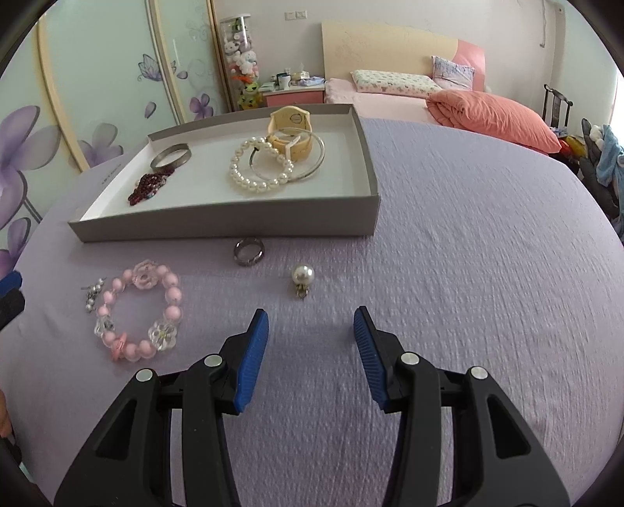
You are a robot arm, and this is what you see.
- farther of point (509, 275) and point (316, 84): point (316, 84)
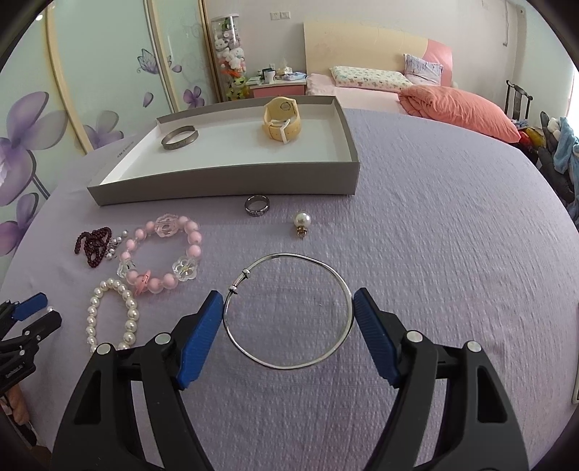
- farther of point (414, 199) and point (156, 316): point (414, 199)
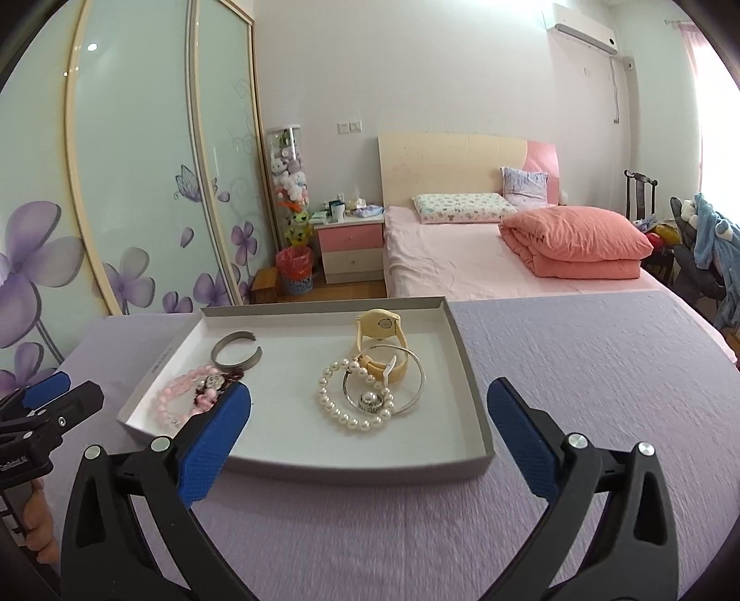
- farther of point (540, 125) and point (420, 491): point (540, 125)
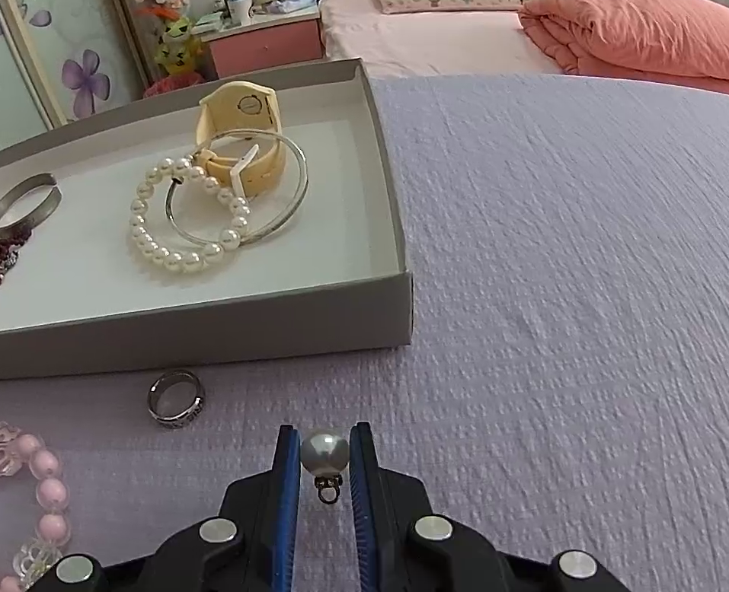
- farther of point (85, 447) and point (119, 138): point (119, 138)
